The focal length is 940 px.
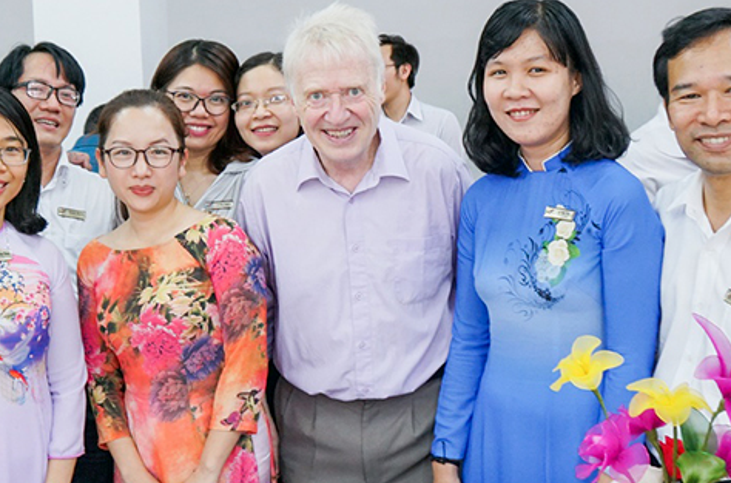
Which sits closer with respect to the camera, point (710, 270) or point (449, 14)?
point (710, 270)

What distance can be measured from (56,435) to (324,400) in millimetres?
682

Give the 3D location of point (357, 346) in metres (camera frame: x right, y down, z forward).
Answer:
(-0.03, 0.26, 2.37)

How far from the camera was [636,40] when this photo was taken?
5.93 m

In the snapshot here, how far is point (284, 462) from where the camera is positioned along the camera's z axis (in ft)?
8.11

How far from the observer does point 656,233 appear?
2.17 metres

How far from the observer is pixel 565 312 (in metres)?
2.17

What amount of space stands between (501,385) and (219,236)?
2.42ft

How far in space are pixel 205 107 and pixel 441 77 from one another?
3.32m

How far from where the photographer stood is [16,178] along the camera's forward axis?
6.76 ft

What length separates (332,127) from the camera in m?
2.27

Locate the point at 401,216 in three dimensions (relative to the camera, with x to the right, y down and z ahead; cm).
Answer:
(9, -6, 239)

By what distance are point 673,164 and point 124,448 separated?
235 centimetres

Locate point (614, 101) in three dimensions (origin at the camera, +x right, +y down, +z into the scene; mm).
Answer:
(618, -355, 2481)

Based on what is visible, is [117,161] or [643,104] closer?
[117,161]

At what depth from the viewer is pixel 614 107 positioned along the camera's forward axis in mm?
2408

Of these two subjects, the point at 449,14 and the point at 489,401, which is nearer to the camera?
the point at 489,401

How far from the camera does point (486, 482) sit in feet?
7.46

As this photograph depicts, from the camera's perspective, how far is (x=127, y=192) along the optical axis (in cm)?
220

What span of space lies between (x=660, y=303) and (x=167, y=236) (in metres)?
1.12

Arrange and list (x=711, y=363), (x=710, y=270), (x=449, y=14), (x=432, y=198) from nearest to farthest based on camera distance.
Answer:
(x=711, y=363) → (x=710, y=270) → (x=432, y=198) → (x=449, y=14)

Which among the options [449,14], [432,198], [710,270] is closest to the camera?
[710,270]

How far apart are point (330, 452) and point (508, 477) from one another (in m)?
0.45
